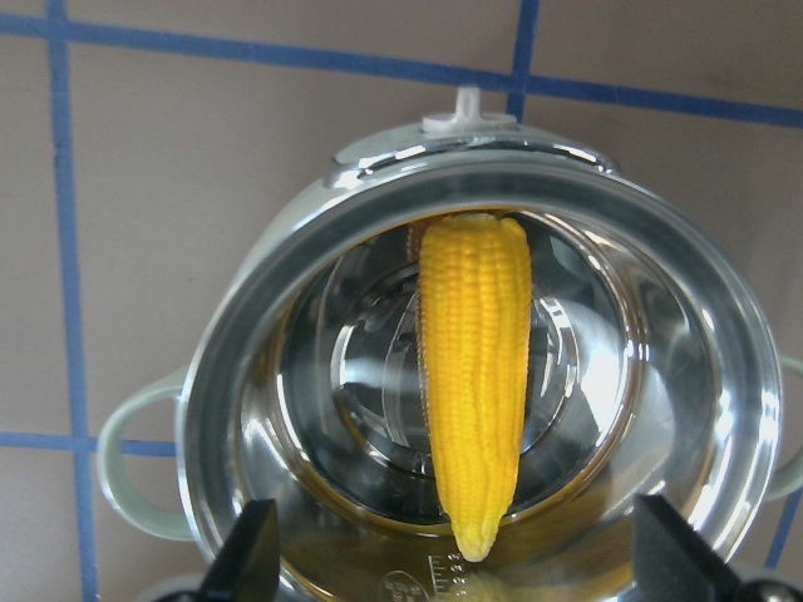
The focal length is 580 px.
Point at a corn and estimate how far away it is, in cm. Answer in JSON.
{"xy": [474, 281], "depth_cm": 23.9}
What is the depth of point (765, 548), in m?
0.407
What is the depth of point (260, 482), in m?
0.250
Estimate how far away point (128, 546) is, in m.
0.374
